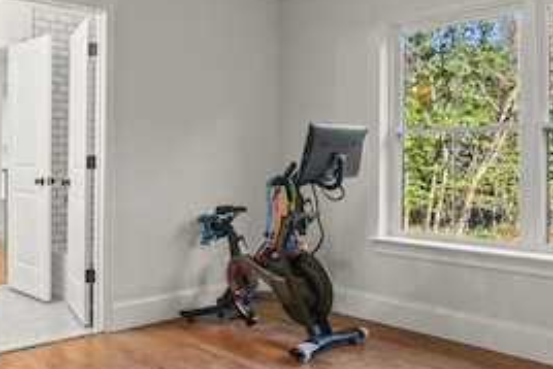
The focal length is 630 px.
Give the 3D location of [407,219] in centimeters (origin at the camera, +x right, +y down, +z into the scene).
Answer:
(93, 25, 464)

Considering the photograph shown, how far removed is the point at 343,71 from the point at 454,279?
5.71 ft

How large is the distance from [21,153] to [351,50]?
9.48 feet

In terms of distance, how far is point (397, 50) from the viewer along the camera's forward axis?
15.2ft

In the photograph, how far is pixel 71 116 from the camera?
4.60 m

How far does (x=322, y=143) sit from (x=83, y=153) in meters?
1.70

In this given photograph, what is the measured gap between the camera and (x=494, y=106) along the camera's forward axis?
416cm

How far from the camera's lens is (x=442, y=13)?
431 cm

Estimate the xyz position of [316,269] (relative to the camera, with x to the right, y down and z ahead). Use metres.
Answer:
(0.25, 0.53, 4.06)

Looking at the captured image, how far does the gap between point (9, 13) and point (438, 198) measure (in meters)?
4.63

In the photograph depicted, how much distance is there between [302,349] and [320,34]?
2.51 metres

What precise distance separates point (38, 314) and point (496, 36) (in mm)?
3764

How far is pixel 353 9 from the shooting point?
4772 mm

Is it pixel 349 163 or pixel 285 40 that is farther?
pixel 285 40

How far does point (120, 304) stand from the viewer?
14.2 ft

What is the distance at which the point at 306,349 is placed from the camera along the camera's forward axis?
12.4ft

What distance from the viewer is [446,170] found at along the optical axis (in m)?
4.41

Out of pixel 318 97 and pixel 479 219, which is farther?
pixel 318 97

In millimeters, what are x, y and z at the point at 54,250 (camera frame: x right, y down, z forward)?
(-1839, 541, 5115)

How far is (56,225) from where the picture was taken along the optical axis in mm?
5063

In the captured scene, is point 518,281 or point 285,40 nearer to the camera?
point 518,281
